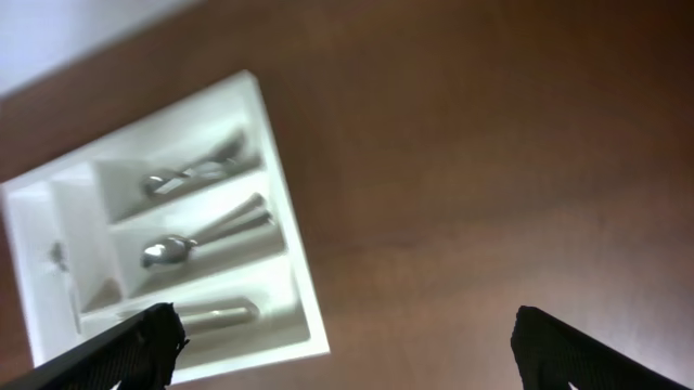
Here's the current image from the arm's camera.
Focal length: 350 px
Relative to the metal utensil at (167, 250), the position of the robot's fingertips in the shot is lower.
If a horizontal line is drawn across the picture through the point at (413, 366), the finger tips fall above it.
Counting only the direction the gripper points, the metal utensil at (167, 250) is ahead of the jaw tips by 32.4 cm.
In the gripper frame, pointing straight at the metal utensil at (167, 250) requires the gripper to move down.
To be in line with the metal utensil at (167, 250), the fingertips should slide 24.0 cm left.
